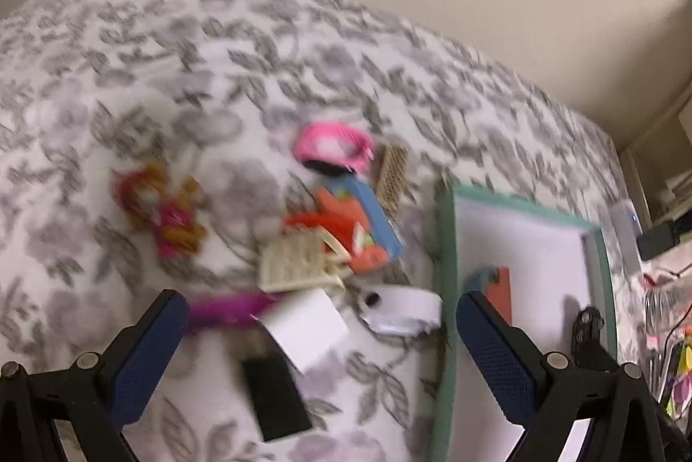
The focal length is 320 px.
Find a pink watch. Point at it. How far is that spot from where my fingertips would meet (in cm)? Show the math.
Where the fingertips would meet: at (318, 284), depth ≈ 13.1 cm
Pink watch: at (334, 148), depth ≈ 27.9 cm
Forward = object depth - fingertip depth = 27.9 - 13.1 = 14.8 cm
Right of the fingertips ≈ 1.3 cm
Down from the fingertips ≈ -8.2 cm
Total distance = sqrt(forward^2 + right^2 + down^2) = sqrt(14.8^2 + 1.3^2 + (-8.2)^2) = 17.0 cm
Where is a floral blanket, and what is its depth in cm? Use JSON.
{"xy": [204, 73], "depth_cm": 29.7}
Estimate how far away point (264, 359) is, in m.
0.158
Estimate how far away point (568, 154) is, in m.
0.357
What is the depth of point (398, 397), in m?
0.189
